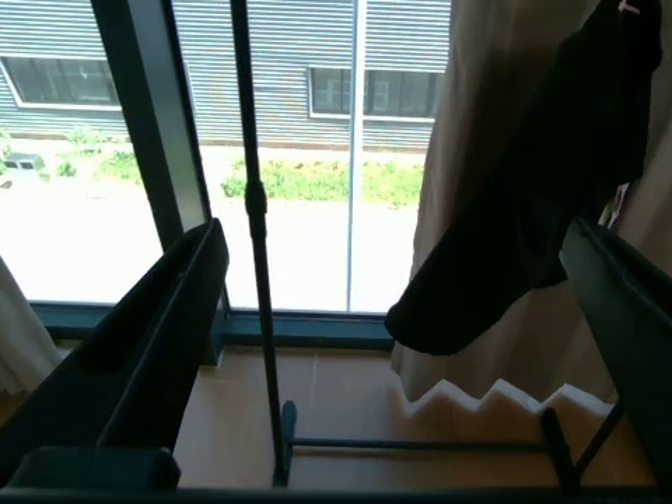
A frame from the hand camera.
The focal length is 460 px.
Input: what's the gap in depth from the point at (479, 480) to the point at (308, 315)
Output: My estimate is 0.36 m.
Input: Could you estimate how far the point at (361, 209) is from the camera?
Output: Somewhere near 1.26 m.
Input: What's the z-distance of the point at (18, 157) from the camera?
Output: Looks like 1.22 m.
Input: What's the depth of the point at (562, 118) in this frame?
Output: Roughly 0.45 m from the viewpoint.
